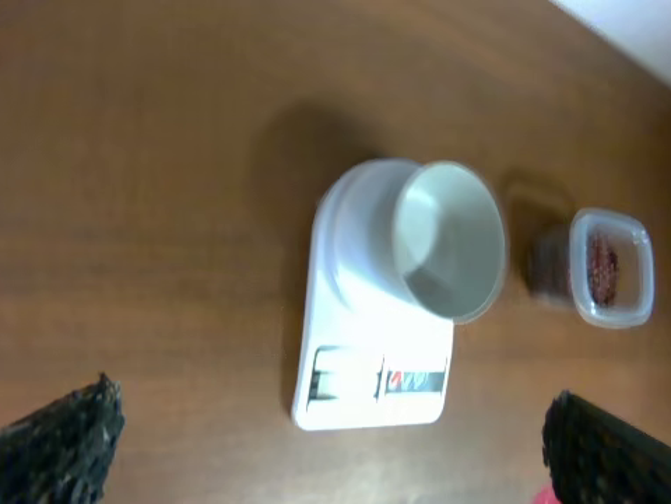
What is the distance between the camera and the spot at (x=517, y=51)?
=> 55.9cm, roughly.
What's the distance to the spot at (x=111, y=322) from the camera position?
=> I'd say 29.0cm.
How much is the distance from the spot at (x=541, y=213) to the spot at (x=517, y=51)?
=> 20.4cm
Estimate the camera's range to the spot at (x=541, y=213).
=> I'd say 55.6cm.
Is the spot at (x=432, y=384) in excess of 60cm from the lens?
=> nope
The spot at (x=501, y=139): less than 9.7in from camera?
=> nope
